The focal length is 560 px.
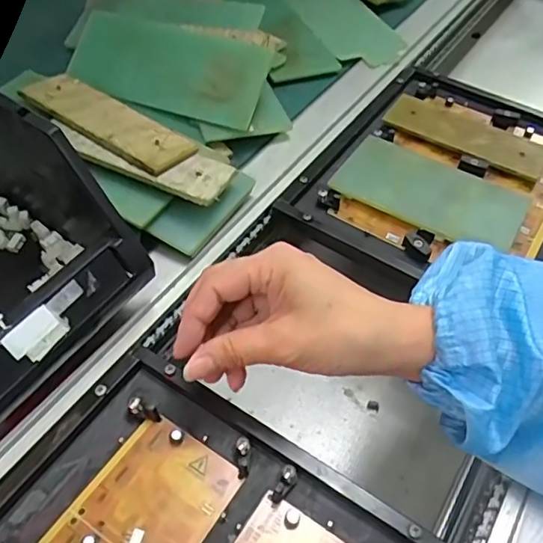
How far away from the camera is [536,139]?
1.710 feet

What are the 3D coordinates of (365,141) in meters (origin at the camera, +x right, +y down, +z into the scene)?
(0.084, -0.116, 0.501)

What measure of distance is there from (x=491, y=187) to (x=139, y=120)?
0.295 m

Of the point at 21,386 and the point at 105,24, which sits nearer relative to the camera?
the point at 21,386

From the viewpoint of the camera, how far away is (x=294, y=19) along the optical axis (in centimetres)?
59.5

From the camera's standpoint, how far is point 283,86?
0.544 m

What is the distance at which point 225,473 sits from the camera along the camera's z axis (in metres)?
0.325

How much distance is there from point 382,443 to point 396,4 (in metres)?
0.507

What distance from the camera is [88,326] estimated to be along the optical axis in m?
0.340

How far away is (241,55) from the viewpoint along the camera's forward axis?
18.74 inches

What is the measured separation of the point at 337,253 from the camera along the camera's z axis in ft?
1.455

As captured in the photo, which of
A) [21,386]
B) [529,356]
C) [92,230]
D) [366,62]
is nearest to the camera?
[529,356]

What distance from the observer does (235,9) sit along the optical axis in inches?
22.04

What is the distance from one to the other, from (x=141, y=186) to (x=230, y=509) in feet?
0.753

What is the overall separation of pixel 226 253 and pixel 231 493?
18.5 cm

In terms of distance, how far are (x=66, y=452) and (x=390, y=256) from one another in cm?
26.2

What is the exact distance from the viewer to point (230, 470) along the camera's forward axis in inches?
12.84

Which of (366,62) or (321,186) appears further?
(366,62)

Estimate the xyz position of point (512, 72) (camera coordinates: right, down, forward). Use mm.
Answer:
(374, -309, 868)

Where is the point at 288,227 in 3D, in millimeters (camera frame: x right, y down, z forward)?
(13, -35, 448)

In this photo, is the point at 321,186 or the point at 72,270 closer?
the point at 72,270

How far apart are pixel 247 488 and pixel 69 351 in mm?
133

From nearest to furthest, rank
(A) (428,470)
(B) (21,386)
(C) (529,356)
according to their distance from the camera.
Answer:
(C) (529,356) → (B) (21,386) → (A) (428,470)
